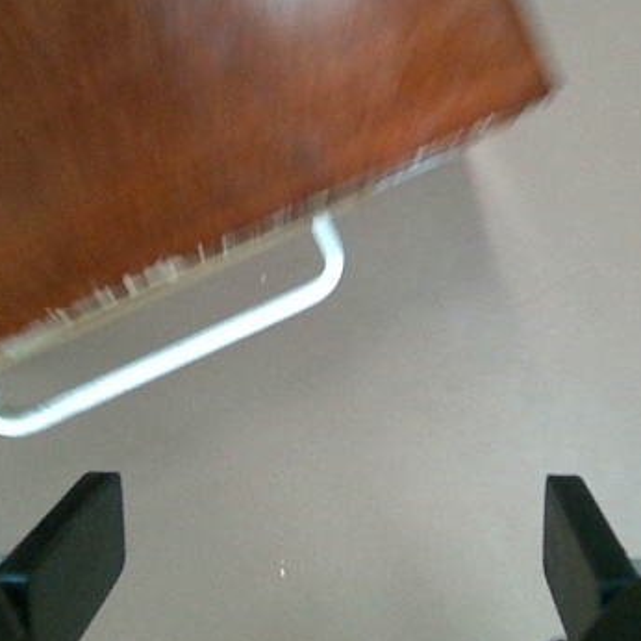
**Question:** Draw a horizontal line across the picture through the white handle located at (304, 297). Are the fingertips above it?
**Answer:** no

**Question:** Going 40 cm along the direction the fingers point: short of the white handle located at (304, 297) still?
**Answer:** no

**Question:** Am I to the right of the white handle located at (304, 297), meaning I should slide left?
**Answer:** yes

